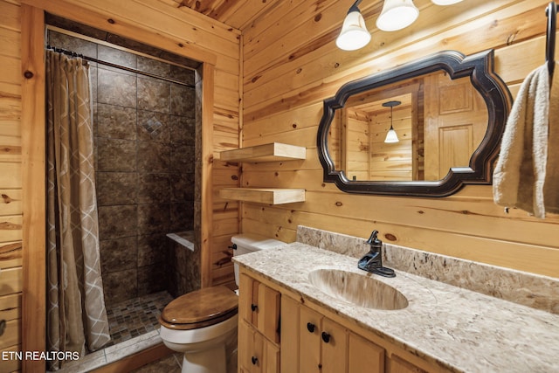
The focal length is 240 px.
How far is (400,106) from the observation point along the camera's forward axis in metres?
1.13

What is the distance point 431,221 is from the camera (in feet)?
3.36

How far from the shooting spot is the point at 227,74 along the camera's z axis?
6.68 ft

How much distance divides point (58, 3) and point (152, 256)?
2.16 m

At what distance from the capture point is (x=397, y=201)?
3.70 feet

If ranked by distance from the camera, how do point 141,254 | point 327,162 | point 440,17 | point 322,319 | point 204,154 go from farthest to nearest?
point 141,254, point 204,154, point 327,162, point 440,17, point 322,319

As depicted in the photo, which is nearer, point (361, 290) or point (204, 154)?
point (361, 290)

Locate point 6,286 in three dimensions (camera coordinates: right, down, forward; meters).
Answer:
(-1.43, 0.53, 1.26)

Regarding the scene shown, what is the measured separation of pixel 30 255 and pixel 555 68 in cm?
223

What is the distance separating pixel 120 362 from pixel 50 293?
62 centimetres

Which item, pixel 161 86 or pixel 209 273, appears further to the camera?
pixel 161 86

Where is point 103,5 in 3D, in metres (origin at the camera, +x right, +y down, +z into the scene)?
(-1.10, -1.13, 1.50)

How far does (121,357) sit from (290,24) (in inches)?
99.4

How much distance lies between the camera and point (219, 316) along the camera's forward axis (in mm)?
1383

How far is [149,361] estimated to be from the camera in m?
1.68

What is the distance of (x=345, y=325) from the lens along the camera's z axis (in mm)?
744

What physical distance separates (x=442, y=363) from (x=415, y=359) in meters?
0.07

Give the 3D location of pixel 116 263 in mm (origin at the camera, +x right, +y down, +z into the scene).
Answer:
(-1611, 760, 2383)

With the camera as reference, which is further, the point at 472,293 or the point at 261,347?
the point at 261,347

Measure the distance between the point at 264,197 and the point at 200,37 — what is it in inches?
55.2

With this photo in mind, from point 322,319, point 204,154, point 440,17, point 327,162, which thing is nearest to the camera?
point 322,319

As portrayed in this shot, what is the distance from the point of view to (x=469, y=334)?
2.09ft

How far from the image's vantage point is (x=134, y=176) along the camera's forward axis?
2480 millimetres
